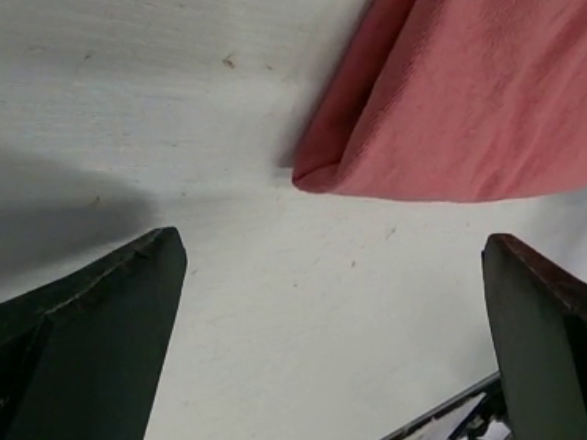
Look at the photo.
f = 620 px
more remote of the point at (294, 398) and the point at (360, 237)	the point at (294, 398)
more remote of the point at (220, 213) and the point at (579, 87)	the point at (579, 87)
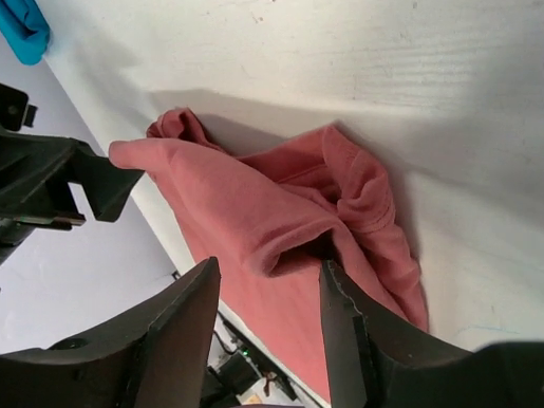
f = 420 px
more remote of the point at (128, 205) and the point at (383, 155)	the point at (128, 205)
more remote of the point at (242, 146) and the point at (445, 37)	the point at (242, 146)
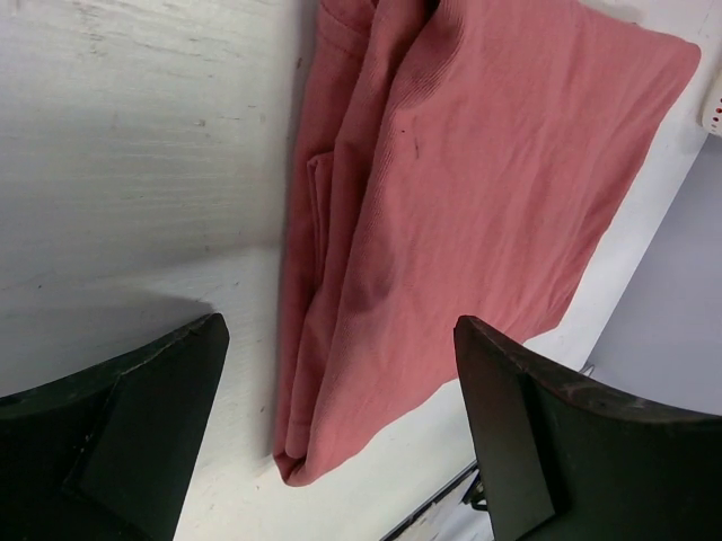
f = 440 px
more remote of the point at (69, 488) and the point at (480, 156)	the point at (480, 156)
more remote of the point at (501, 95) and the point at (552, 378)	the point at (501, 95)
